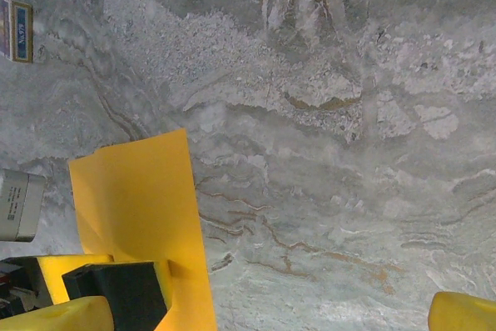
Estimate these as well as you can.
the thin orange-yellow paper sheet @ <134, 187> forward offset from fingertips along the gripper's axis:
17 cm
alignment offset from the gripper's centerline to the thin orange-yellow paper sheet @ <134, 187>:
left by 11 cm / down by 4 cm
